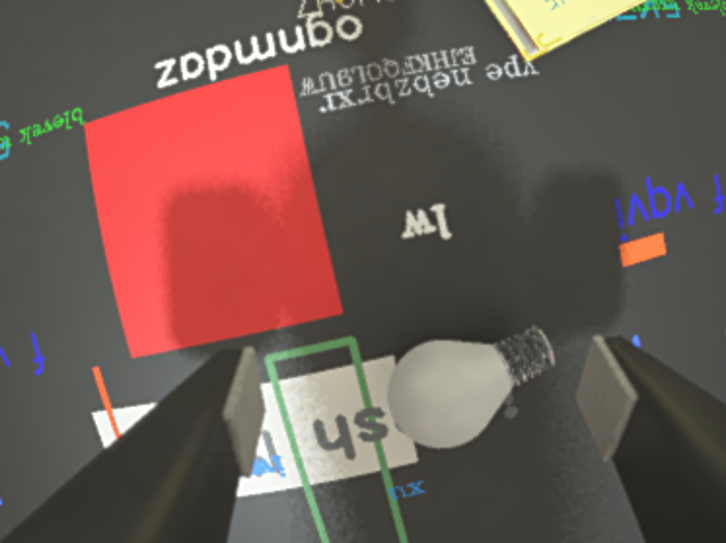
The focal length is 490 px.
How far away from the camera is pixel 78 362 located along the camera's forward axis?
0.463ft

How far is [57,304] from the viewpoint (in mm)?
139

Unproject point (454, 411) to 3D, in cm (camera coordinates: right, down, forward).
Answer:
(2.2, 3.5, 11.6)

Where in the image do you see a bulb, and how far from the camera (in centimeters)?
(462,384), 11.7 centimeters

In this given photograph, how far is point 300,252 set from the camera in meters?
0.141

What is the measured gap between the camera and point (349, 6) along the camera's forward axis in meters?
0.135

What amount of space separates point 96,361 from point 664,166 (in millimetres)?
200

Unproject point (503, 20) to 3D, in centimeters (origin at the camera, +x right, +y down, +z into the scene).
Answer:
(4.4, -7.9, 13.6)

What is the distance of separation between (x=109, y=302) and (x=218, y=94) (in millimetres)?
73

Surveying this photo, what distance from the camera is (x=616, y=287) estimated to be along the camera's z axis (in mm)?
146

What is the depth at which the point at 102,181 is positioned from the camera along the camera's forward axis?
0.449 ft

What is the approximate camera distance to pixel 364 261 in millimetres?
142

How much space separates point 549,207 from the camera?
0.469 feet
